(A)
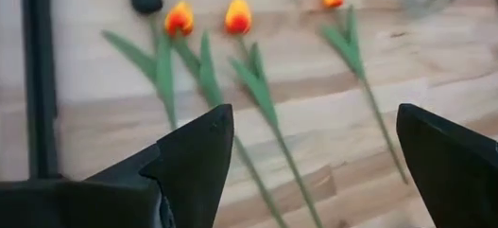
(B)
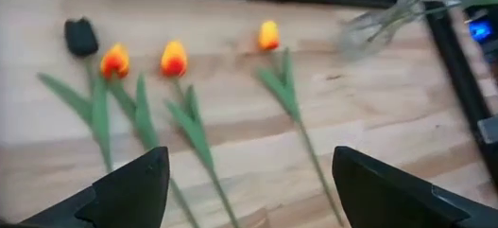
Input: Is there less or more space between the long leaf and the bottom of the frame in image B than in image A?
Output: Less.
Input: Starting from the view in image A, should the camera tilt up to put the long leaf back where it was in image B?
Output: Yes.
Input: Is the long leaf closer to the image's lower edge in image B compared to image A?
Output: Yes.
